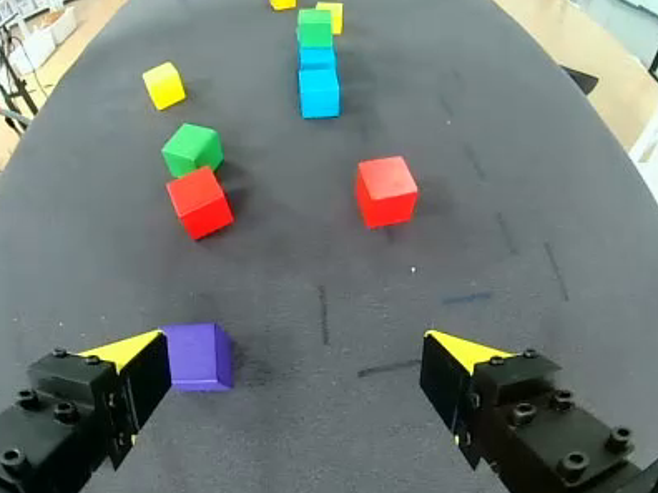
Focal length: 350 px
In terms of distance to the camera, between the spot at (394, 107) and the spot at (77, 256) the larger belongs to the spot at (394, 107).
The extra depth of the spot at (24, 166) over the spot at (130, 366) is 6.8 in.
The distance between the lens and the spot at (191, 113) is 11.1 in.
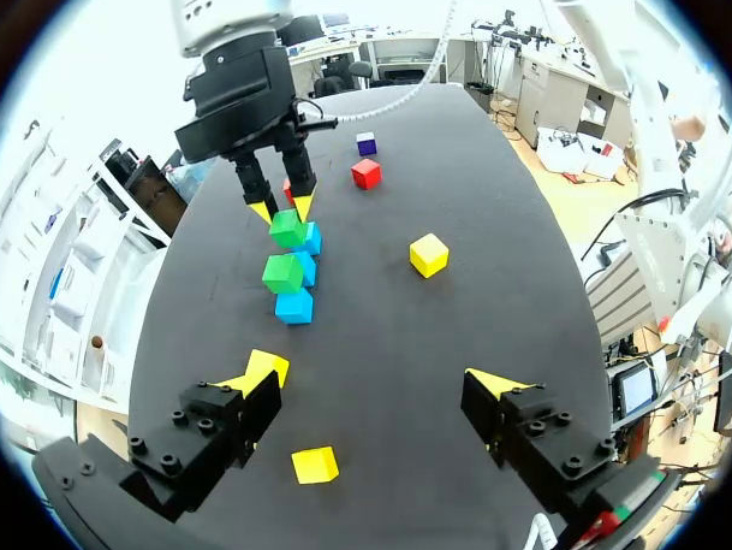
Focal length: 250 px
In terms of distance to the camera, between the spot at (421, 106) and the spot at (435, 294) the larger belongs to the spot at (421, 106).
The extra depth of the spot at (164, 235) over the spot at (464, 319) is 41.6 in.
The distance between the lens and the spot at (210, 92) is 4.2 in.
